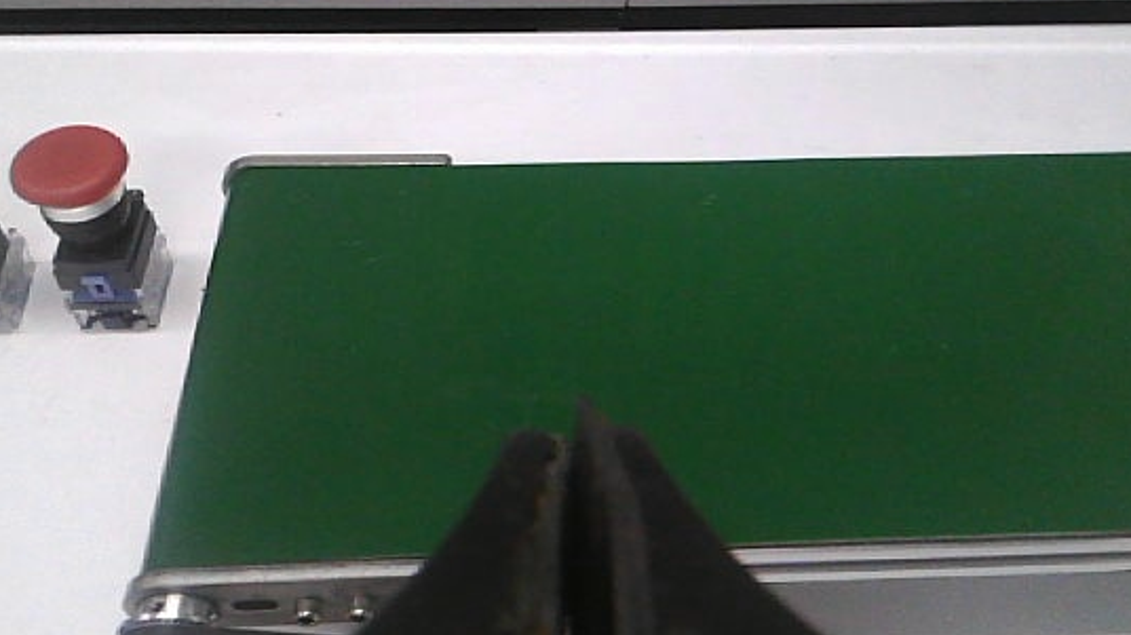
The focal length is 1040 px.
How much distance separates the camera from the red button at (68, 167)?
~13.9 inches
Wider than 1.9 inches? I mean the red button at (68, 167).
no
